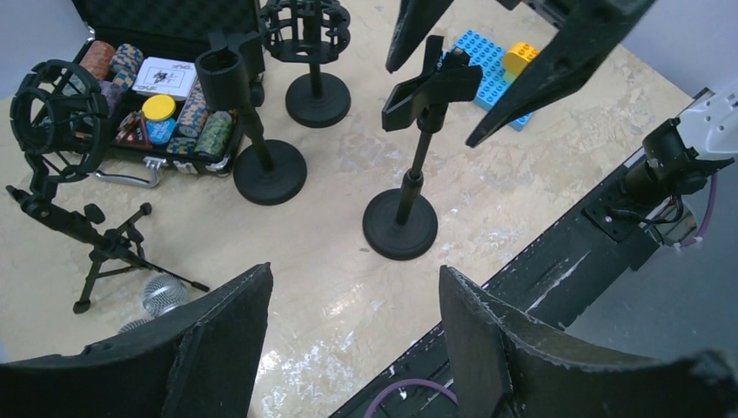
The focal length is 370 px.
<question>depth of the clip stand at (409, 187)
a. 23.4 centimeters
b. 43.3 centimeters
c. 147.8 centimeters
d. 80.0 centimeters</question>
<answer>b</answer>
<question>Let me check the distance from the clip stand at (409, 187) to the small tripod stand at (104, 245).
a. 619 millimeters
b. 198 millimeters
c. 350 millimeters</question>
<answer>c</answer>
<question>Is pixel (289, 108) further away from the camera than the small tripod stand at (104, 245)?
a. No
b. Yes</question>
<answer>b</answer>
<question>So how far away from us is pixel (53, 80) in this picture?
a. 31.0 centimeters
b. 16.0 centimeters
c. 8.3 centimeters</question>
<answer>a</answer>
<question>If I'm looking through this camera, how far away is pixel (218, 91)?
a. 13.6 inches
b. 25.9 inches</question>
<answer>a</answer>
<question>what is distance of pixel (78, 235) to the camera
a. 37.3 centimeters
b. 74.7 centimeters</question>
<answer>a</answer>
